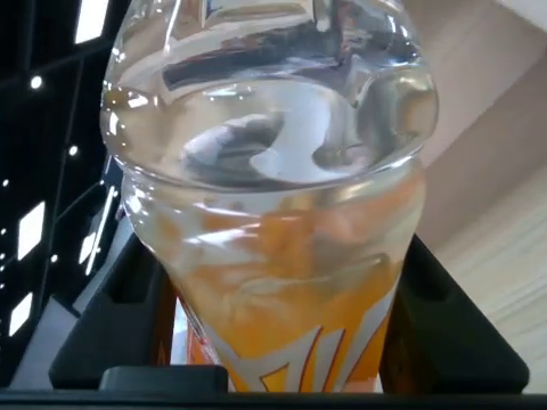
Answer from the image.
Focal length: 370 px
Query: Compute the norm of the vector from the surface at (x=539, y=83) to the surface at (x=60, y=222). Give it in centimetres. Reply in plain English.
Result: About 369.2 centimetres.
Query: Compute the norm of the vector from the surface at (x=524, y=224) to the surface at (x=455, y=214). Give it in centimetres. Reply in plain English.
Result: About 7.1 centimetres.
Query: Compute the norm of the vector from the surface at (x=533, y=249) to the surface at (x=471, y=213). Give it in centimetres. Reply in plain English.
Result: About 7.1 centimetres.
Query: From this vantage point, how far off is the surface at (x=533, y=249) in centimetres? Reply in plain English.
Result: The depth is 23.3 centimetres.
